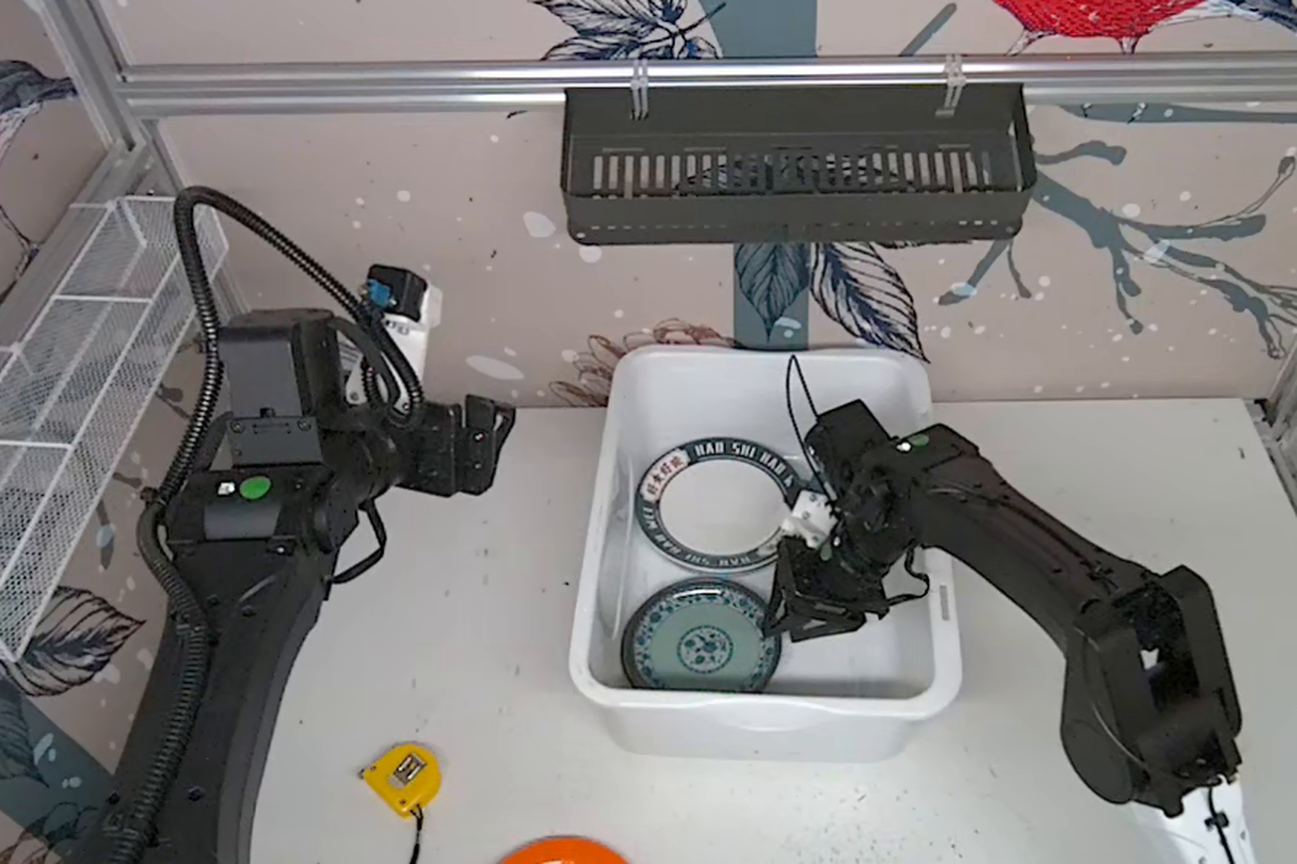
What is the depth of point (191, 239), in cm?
58.0
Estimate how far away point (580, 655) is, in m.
0.862
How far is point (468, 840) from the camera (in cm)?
90.5
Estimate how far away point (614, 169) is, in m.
0.952
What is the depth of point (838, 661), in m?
1.017
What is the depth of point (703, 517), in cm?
110.6
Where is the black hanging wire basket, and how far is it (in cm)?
(825, 163), 108.2 cm
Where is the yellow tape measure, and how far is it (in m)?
(409, 776), 0.925 m
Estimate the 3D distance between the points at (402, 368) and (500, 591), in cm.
45.6
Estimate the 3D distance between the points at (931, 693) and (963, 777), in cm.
15.9
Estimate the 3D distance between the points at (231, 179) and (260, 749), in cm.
74.2
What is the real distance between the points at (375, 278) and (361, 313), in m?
0.033
